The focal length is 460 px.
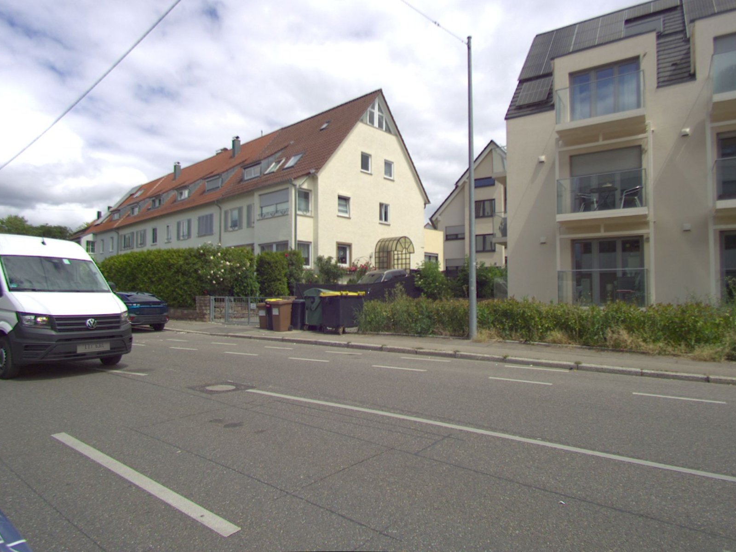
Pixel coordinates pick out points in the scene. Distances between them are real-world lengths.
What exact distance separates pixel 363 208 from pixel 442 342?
17669 millimetres

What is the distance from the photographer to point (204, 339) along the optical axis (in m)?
14.6

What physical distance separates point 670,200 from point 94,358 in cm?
1582

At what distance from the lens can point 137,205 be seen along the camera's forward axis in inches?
1730

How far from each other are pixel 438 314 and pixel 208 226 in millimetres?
25104

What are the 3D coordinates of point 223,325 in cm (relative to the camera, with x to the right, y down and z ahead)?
(-599, 198, 1871)

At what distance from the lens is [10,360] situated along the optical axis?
739 centimetres

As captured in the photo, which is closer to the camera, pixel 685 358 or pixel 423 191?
pixel 685 358

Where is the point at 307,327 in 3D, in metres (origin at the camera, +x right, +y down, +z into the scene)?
(-2.09, 1.73, 15.73)

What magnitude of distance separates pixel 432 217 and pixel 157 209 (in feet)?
81.2

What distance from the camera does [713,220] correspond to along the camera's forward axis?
12966mm

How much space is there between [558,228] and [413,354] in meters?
7.04

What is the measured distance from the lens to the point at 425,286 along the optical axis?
2267cm

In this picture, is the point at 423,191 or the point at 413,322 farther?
the point at 423,191

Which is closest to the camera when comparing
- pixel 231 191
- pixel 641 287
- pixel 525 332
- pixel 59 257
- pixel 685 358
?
pixel 59 257

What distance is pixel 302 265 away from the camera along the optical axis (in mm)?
24266

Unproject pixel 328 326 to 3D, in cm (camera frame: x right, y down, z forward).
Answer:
(-128, 158, 1469)

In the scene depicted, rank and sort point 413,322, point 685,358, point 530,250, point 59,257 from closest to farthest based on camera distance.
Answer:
point 59,257, point 685,358, point 413,322, point 530,250

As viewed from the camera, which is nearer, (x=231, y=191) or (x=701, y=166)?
(x=701, y=166)

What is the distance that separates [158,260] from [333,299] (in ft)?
38.2

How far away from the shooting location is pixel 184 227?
3632cm

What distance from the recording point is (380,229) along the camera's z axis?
3000 centimetres

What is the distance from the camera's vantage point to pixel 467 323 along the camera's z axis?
12.8 metres
